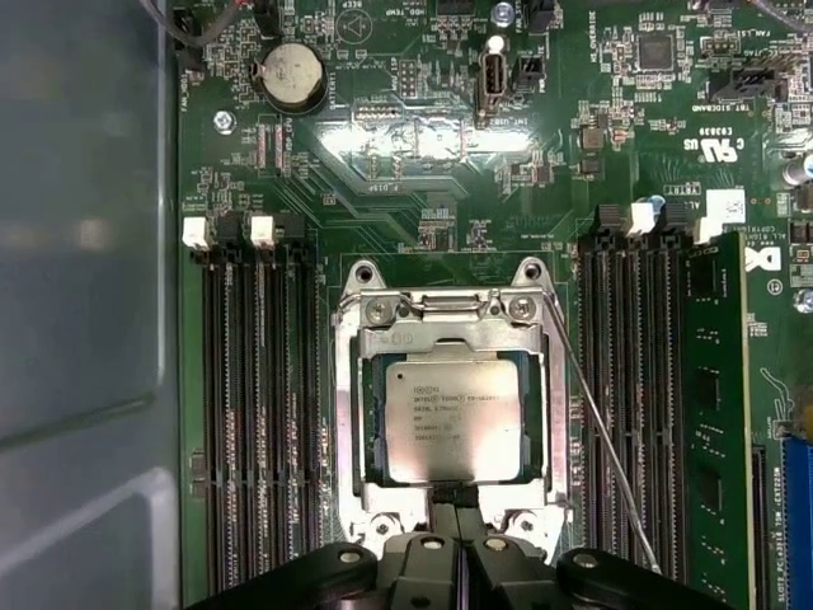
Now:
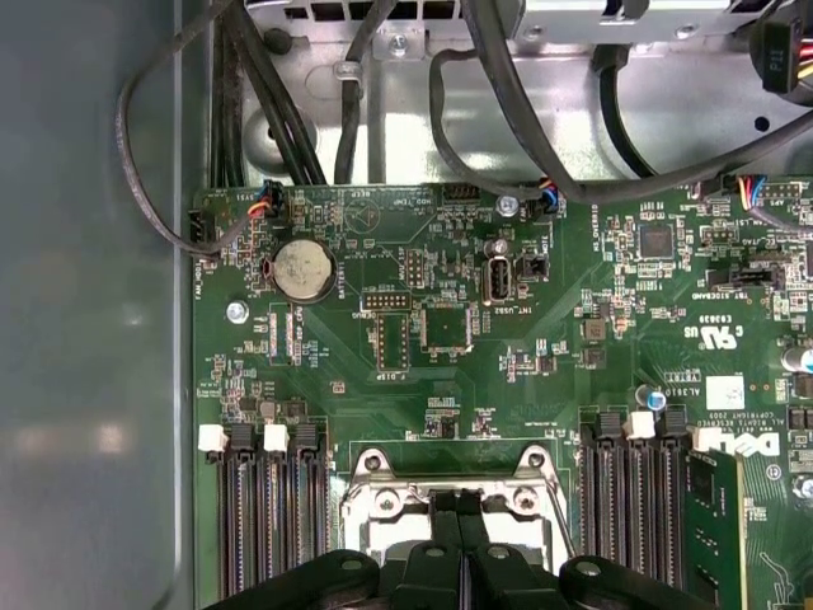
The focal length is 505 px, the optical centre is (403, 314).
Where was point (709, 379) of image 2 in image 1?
[709, 192]
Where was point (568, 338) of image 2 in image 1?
[565, 150]
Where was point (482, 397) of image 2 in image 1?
[477, 208]
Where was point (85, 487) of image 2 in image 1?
[60, 222]
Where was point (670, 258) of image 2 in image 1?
[669, 70]
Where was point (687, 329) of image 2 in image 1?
[687, 142]
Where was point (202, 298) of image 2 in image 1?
[188, 109]
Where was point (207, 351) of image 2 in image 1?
[193, 163]
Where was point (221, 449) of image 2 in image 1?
[206, 245]
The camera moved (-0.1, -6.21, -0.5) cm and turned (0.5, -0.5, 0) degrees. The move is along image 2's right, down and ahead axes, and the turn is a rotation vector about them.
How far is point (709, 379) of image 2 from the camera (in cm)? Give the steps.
In image 1: (709, 192)
Lens distortion: small
With the camera's turn undone = (709, 192) rotated by (-0.5, 0.5, 0) degrees = (714, 196)
Disparity in y = 196 - 379 = -183 px
Pixels from centre = 196 - 314 = -118 px
Depth = (focal length * move down - pixels from centre * move ahead) / disparity = (505 * (-6.21) - (-118) * (-0.5)) / (-183) = (-3136.05 - 59) / (-183) = -3195.05 / (-183) = 17.5 cm
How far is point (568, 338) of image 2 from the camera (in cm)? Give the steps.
In image 1: (565, 150)
Lens distortion: small
With the camera's turn undone = (565, 150) rotated by (-0.5, 0.5, 0) degrees = (569, 154)
Disparity in y = 154 - 338 = -184 px
Pixels from centre = 154 - 314 = -160 px
Depth = (focal length * move down - pixels from centre * move ahead) / disparity = (505 * (-6.21) - (-160) * (-0.5)) / (-184) = (-3136.05 - 80) / (-184) = -3216.05 / (-184) = 17.5 cm
